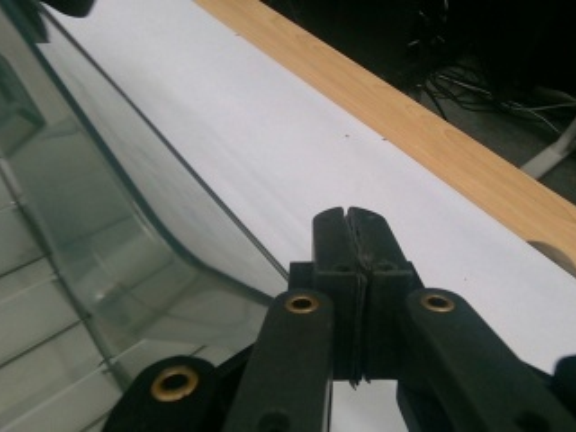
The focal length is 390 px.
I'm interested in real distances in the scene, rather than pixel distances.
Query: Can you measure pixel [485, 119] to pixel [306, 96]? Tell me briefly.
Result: Going straight from pixel [485, 119] to pixel [306, 96] covers 1464 millimetres.
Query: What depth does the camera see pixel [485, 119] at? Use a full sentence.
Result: Relative to the camera, pixel [485, 119] sits at a depth of 1545 millimetres.
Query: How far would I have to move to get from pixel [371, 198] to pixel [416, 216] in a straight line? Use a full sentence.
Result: Measured in 3D, the distance from pixel [371, 198] to pixel [416, 216] is 33 millimetres.
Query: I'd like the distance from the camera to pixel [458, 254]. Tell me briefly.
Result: The z-distance from the camera to pixel [458, 254] is 248 millimetres.
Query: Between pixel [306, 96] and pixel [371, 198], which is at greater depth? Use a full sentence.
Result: Depth comparison of pixel [306, 96] and pixel [371, 198]: the farther is pixel [306, 96].
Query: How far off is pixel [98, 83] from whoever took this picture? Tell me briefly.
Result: From the lens, pixel [98, 83] is about 330 millimetres away.
